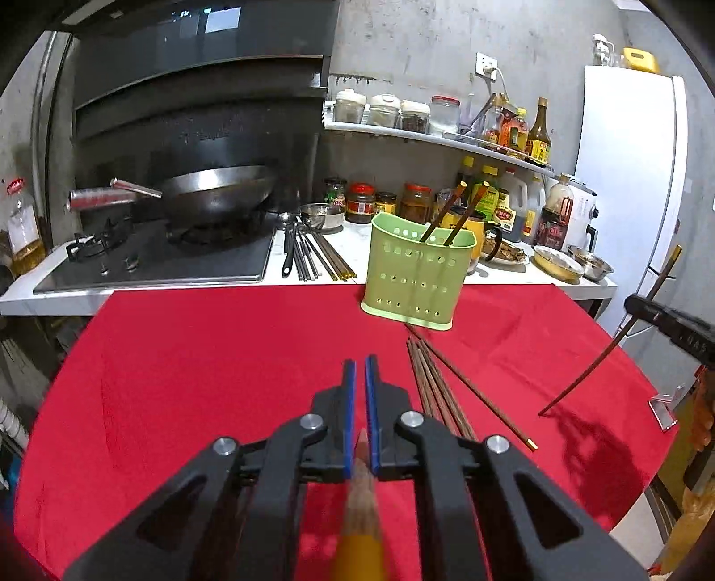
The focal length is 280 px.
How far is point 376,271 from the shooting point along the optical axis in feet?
1.236

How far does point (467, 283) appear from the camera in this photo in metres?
0.542

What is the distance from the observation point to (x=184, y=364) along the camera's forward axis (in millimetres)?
280

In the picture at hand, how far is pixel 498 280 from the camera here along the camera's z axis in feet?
1.871

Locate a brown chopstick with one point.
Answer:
(360, 487)

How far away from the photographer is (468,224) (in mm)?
504

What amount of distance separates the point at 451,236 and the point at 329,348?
0.210m

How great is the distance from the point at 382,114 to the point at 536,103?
2.249ft

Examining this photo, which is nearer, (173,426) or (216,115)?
(173,426)

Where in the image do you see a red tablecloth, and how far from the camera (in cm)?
[201, 357], 29.5 cm

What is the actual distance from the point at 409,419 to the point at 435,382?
0.249 meters

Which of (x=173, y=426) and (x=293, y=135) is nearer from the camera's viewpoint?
(x=173, y=426)

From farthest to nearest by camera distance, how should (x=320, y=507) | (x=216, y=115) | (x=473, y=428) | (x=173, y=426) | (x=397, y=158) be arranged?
(x=397, y=158)
(x=216, y=115)
(x=473, y=428)
(x=173, y=426)
(x=320, y=507)

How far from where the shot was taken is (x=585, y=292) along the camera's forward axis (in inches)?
25.59

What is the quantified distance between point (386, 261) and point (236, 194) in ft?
1.070

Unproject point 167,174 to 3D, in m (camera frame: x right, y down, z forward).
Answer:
(-0.584, -0.394, 0.637)

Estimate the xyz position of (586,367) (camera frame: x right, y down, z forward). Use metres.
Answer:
(0.386, 0.110, 0.333)

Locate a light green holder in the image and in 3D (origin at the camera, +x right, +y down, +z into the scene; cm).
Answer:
(418, 277), at (8.2, -3.2, 36.2)

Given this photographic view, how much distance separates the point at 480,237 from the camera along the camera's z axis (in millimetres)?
522

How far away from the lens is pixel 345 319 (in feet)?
1.288
